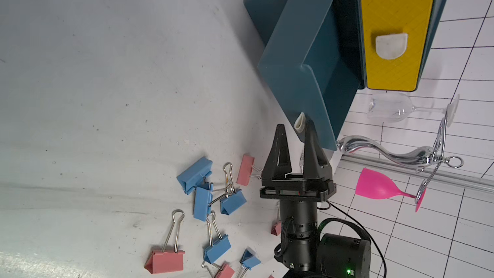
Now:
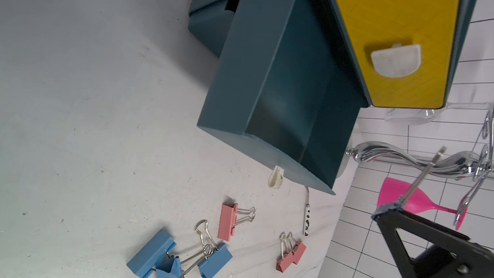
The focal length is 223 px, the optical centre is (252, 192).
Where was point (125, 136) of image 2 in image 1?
[194, 70]
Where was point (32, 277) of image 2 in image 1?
[121, 159]
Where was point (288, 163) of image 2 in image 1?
[318, 106]
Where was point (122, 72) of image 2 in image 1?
[201, 20]
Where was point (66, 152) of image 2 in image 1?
[159, 67]
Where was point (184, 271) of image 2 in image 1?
[212, 199]
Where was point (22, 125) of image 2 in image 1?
[140, 37]
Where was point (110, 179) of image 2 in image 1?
[179, 101]
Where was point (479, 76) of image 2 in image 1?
[436, 91]
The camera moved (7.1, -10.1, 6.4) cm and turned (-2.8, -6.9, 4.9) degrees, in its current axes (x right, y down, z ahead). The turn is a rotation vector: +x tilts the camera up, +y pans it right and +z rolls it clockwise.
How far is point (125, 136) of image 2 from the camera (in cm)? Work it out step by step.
Match in image 1: (194, 70)
Lens distortion: small, but non-square pixels can throw off triangulation
Estimated depth ≈ 21.5 cm
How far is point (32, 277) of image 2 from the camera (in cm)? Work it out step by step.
Match in image 1: (121, 159)
Lens distortion: small, but non-square pixels can throw off triangulation
Estimated depth ≈ 18.6 cm
